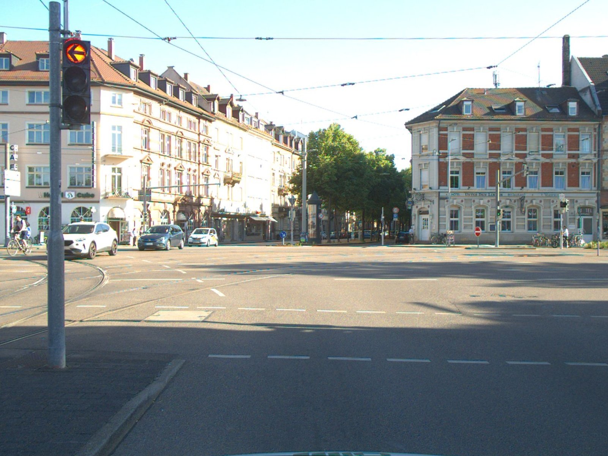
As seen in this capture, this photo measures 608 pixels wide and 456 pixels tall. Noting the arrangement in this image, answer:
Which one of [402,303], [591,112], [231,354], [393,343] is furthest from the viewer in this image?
[591,112]

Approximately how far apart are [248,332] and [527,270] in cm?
1425

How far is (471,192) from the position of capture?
57545 millimetres

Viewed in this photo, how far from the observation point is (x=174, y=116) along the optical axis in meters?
67.5

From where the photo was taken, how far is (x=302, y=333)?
8.43 meters

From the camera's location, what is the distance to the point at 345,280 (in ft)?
53.5

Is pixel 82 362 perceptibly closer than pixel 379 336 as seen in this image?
Yes

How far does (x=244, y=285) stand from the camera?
14.7m

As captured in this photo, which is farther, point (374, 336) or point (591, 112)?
point (591, 112)

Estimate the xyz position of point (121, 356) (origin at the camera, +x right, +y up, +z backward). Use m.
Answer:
(-2.02, -1.35, -6.79)

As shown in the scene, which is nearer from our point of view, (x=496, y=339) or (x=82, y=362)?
(x=82, y=362)

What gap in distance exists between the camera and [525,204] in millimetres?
57259

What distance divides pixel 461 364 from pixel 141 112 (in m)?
57.7

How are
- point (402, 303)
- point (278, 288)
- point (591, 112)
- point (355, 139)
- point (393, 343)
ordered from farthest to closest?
point (355, 139) > point (591, 112) > point (278, 288) > point (402, 303) > point (393, 343)

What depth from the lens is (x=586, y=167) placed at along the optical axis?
58.0 meters

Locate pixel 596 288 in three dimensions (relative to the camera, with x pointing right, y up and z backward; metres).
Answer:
(7.16, -1.42, -14.97)

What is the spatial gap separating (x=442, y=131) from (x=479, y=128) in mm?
3453

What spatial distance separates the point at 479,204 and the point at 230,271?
43.5 m

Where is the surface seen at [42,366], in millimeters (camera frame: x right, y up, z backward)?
(-2651, -1342, -6252)

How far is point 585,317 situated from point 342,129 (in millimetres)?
61744

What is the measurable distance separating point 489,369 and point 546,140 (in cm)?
5607

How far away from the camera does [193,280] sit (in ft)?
52.4

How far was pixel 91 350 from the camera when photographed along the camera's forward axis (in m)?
7.07
